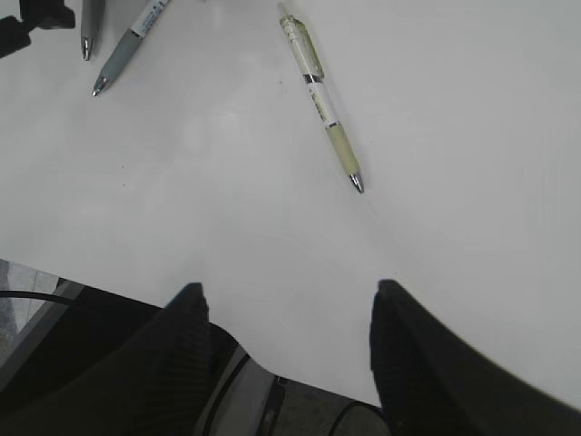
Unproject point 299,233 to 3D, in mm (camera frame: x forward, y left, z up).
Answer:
(341, -5, -25)

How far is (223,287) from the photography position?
1.141ft

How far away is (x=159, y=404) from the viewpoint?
0.08m

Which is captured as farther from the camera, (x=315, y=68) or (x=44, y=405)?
(x=315, y=68)

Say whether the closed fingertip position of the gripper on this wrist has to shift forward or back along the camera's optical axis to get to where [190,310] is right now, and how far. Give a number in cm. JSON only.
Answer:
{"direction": "back", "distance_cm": 2.2}

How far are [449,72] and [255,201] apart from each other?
17.1 cm

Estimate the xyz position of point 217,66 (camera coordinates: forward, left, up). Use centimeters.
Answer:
(33.6, 5.6, 10.1)

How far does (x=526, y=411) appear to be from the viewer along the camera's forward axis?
0.210 ft

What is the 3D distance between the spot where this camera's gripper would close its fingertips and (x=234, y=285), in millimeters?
234

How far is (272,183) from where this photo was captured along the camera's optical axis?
1.114 ft

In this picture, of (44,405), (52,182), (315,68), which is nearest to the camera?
(44,405)

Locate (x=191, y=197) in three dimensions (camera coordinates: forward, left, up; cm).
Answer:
(34.4, 7.8, 0.3)

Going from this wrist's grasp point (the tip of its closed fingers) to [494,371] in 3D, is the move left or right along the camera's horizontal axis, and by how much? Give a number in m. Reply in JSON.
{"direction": "right", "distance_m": 0.036}

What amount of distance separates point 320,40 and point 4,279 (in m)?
1.19

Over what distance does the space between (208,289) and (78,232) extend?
0.365ft

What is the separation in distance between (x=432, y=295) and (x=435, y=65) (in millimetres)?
170

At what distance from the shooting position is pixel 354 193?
0.34 metres

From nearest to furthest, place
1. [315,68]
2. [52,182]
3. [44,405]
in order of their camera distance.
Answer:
[44,405] < [315,68] < [52,182]

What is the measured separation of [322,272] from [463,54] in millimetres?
190

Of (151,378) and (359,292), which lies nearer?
(151,378)

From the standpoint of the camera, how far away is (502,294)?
0.33m

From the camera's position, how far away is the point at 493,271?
0.33m

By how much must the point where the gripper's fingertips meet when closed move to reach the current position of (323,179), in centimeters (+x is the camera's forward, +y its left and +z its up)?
(21.6, -2.5, 4.2)

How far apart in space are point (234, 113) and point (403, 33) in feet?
0.45

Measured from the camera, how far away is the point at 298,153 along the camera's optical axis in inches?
13.26

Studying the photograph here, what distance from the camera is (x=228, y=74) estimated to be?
0.34 meters

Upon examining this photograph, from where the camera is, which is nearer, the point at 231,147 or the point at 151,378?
the point at 151,378
